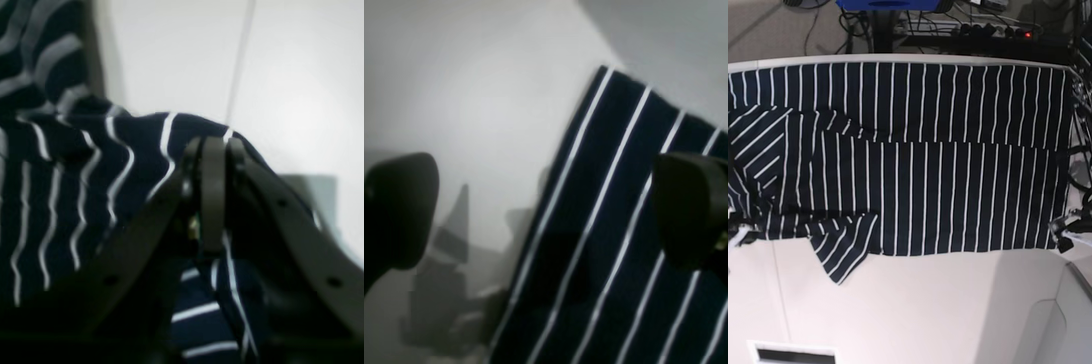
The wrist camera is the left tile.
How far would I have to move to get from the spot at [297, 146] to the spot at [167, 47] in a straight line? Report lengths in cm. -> 10.9 cm
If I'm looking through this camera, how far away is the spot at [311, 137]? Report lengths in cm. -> 15.4 cm
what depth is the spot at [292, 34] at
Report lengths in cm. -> 15.6 cm
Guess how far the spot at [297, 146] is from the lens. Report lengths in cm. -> 15.8 cm
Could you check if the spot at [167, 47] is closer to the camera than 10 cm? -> No
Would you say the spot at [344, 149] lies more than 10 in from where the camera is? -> No
